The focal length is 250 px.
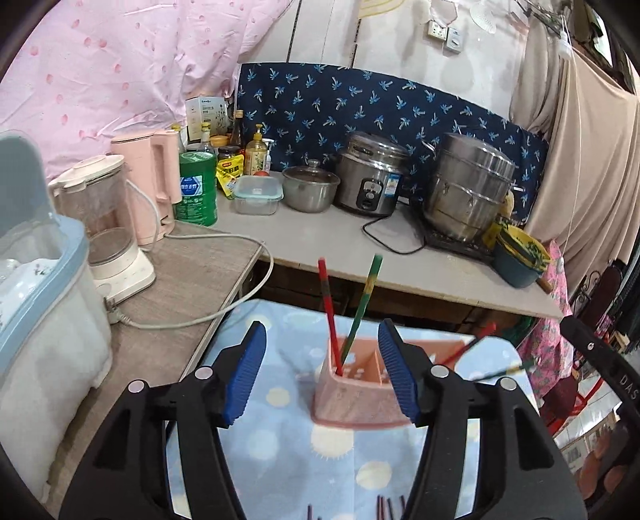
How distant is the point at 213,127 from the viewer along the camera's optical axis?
0.807m

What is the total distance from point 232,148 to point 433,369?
2.935 feet

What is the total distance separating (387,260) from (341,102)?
67.9 cm

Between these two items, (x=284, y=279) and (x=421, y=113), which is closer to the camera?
(x=284, y=279)

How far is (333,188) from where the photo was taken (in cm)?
75.9

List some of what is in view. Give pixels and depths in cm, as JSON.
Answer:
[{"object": "red chopstick", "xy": [330, 316], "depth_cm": 25.9}, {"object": "blue dotted cloth", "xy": [280, 400], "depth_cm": 32.3}, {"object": "utensil holder", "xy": [356, 384], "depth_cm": 22.4}]

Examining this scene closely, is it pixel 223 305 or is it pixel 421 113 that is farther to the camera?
pixel 421 113

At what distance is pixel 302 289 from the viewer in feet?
2.343

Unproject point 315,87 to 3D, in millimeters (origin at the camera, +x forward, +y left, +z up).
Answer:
(826, 22, 701)

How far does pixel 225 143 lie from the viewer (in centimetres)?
81.8

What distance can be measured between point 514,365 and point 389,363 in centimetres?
57.5

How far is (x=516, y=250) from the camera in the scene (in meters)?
0.607

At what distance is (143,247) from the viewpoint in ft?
1.473

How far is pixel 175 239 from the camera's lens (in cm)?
50.0

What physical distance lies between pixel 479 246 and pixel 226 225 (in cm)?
81.9

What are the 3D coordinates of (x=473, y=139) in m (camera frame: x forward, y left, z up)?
(0.584, -0.468, 0.370)

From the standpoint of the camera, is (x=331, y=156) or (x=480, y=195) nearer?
(x=480, y=195)

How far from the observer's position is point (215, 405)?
0.064m
